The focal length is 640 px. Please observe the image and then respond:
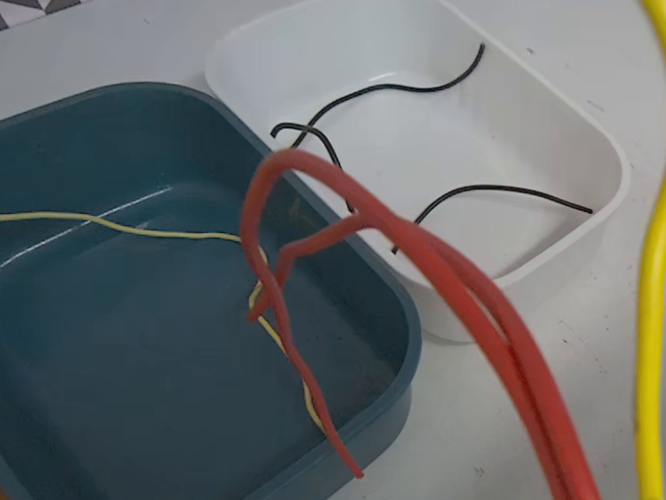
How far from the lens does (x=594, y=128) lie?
0.42 meters

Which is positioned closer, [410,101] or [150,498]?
[150,498]

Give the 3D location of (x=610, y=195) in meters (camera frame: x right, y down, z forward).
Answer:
(0.180, -0.039, 0.410)

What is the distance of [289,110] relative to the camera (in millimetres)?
544

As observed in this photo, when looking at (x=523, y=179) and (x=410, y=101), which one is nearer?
(x=523, y=179)

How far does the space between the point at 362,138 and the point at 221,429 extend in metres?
0.23

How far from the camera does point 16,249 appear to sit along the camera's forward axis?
0.47m

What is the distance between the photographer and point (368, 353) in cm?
39.8

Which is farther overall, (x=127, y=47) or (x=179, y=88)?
(x=127, y=47)

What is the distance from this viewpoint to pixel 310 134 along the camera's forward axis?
531 millimetres

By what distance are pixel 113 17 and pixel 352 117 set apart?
0.719 feet

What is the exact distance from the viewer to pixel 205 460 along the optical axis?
0.38 m

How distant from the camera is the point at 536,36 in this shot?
2.039 feet

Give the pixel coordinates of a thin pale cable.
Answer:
[33,216]

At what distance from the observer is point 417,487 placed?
0.35 m

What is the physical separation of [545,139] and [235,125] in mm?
200

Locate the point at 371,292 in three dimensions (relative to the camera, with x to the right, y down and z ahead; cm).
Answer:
(2.1, 2.2, 37.1)

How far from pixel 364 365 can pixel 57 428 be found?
15.0cm
